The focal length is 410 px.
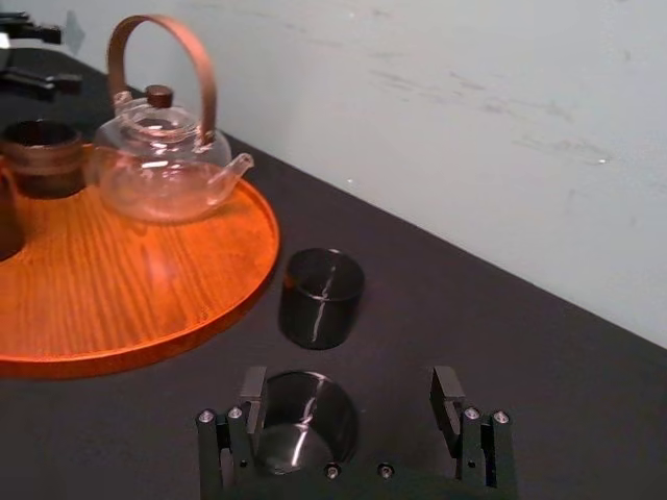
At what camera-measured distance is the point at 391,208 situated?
0.558 meters

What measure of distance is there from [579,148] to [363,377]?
0.317 m

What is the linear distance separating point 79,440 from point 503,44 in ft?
1.588

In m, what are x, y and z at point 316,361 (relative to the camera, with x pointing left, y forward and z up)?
(0.016, 0.330, -0.085)

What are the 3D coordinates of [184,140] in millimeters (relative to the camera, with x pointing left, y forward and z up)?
(148, 401, 114)

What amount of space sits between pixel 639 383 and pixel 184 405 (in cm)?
40.9

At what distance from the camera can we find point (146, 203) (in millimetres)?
403

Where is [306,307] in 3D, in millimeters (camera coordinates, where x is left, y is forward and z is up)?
(22, 317, -40)

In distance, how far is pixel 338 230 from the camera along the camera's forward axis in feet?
1.618

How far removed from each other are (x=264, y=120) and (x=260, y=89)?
44 millimetres

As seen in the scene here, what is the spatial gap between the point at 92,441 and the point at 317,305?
167 mm

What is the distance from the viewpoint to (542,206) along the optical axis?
0.456 meters

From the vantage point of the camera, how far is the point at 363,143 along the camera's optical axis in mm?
537

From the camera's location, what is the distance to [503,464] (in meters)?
0.139

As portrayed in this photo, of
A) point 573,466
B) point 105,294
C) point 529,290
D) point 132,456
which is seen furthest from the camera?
point 529,290

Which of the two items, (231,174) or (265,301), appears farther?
(231,174)

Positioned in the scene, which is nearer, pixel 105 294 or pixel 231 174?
pixel 105 294

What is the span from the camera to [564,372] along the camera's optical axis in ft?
1.243

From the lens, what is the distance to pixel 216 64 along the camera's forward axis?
2.016 feet

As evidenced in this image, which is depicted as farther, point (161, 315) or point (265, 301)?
point (265, 301)

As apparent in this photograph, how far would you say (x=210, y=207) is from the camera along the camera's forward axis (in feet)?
1.404

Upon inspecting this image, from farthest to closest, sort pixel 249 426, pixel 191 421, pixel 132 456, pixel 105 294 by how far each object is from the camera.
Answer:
pixel 105 294 → pixel 191 421 → pixel 132 456 → pixel 249 426

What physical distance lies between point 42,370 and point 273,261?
0.201 meters
